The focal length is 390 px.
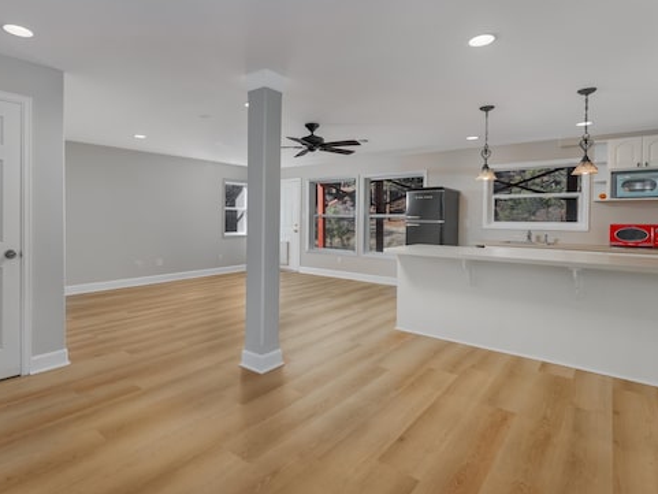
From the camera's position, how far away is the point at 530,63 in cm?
310

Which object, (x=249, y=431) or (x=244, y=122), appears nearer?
(x=249, y=431)

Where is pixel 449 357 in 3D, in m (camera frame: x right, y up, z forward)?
(1.07, -1.00, 3.67)

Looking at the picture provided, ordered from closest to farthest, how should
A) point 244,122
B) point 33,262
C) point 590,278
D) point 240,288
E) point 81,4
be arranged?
point 81,4 → point 33,262 → point 590,278 → point 244,122 → point 240,288

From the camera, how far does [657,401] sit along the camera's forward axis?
2.99 m

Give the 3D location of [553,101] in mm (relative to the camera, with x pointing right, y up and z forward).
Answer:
(2189, 1435, 4096)

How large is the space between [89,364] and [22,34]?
248 centimetres

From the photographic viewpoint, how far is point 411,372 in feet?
10.7

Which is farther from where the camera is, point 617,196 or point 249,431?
point 617,196

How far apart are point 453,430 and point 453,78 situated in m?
2.69

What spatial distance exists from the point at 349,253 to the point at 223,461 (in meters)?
6.16

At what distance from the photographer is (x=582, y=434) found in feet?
8.06

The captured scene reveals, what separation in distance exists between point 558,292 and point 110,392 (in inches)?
148

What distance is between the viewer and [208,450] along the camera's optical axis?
2.04 metres

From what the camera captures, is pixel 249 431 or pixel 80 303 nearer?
pixel 249 431

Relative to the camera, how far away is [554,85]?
3604 mm

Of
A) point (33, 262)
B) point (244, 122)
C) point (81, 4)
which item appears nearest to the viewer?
point (81, 4)

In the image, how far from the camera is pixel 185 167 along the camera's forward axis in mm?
7352

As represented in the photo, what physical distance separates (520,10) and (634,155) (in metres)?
3.80

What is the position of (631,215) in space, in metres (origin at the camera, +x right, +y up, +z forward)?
(3.82, 0.40, 5.40)

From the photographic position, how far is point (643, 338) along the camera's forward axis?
3317mm

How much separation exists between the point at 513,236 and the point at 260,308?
449 centimetres

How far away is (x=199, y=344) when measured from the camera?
146 inches
